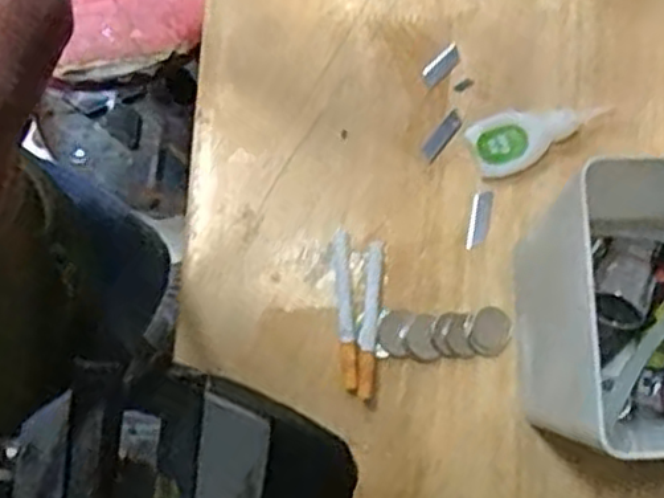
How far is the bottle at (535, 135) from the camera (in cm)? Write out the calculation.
Edge pixels: (474, 159), (606, 108)
True span ≈ 7.8 cm
Apparent span = sqrt((606 - 474)^2 + (159 - 108)^2) = 142 px
Focal length ≈ 890 px
Depth = focal length * true span / apparent span = 890 * 7.8 / 142 = 48.9 cm
